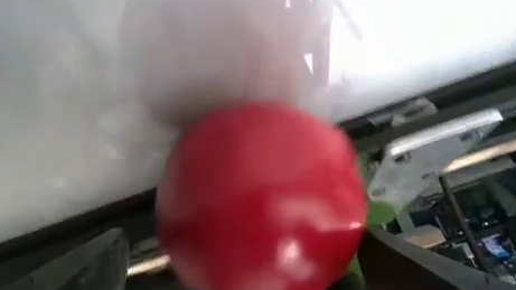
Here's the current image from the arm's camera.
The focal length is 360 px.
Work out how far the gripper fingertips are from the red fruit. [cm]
2.0 cm

